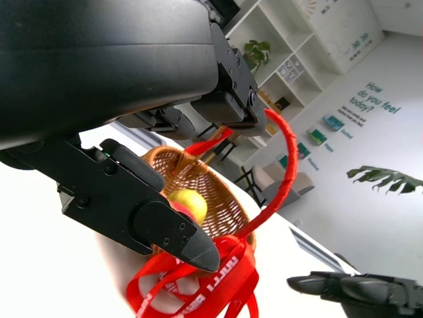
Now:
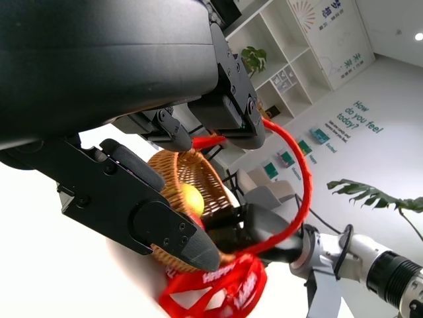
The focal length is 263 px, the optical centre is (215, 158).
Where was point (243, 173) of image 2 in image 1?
[259, 169]
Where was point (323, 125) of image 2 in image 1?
[336, 111]
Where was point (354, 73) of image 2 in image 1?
[363, 54]
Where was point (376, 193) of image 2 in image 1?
[401, 178]
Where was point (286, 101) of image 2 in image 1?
[295, 91]
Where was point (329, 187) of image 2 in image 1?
[349, 176]
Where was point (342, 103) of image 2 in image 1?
[353, 86]
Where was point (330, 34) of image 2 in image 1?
[333, 17]
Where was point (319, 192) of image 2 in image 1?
[339, 181]
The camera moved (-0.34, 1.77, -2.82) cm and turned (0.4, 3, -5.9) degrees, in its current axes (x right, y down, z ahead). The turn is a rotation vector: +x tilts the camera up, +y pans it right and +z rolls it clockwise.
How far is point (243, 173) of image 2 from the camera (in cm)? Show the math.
Same point in image 1: (259, 169)
Lens distortion: small
With the camera's turn undone = (259, 169) rotated by (-0.4, -3, 5.9) degrees = (244, 174)
Parallax in x = 244 - 243 = 1 px, too small to triangulate
Depth ≈ 323.2 cm
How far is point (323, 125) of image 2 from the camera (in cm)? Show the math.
Same point in image 1: (336, 111)
Lens distortion: small
With the camera's turn undone = (336, 111) rotated by (-0.4, -3, 5.9) degrees = (324, 126)
Parallax in x = 324 - 323 = 1 px, too small to triangulate
Depth ≈ 363.2 cm
